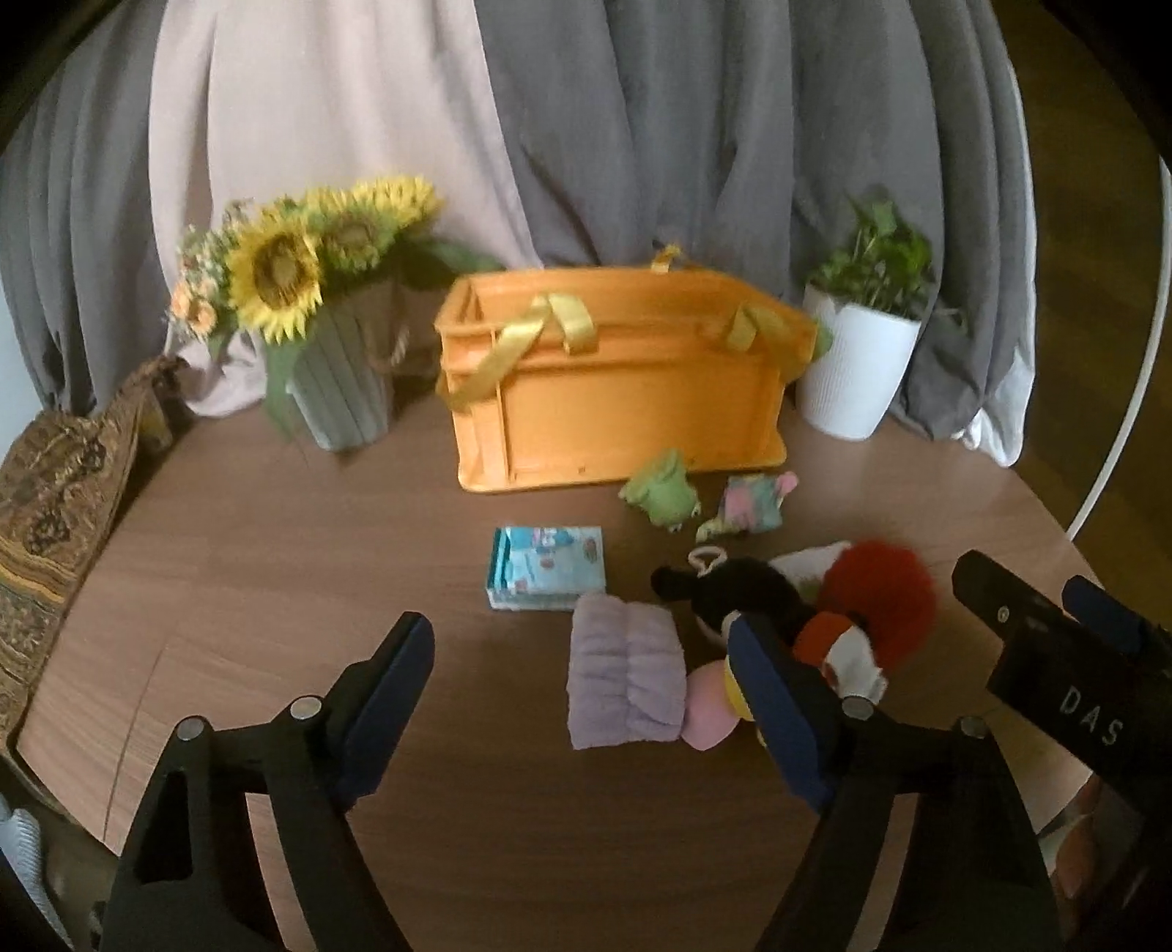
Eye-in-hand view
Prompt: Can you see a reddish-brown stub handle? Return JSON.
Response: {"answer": false}

Prompt: Point to an orange crate. Return JSON.
Response: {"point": [622, 395]}

Prompt: Give the pixel coordinates of a white plant pot. Return JSON.
Response: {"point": [857, 373]}

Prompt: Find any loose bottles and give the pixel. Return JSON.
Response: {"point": null}

